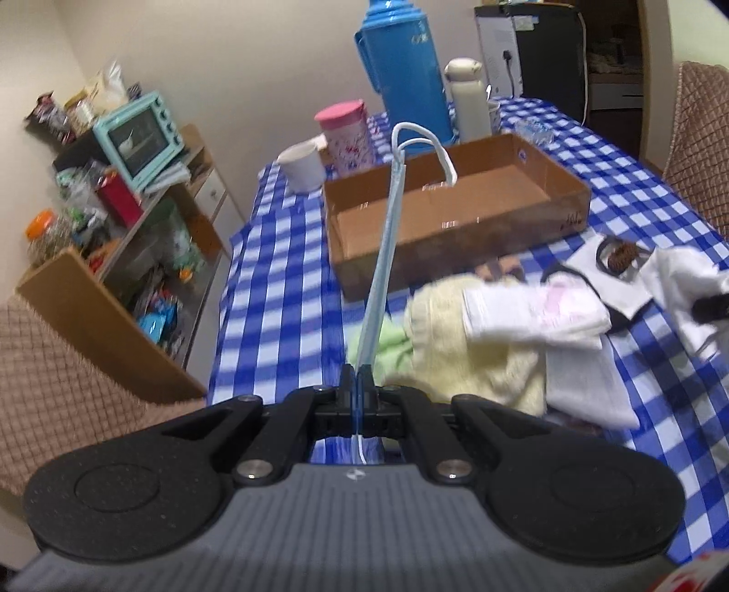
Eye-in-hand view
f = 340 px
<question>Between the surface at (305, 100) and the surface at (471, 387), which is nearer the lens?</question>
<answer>The surface at (471, 387)</answer>
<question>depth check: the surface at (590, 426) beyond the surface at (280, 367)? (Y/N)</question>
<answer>N</answer>
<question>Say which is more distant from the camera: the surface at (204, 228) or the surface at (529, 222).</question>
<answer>The surface at (204, 228)</answer>
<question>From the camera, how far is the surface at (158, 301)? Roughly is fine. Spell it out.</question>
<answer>Ninety-eight centimetres</answer>
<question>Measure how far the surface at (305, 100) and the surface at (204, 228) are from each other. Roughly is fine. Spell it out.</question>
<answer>Sixty-four centimetres</answer>
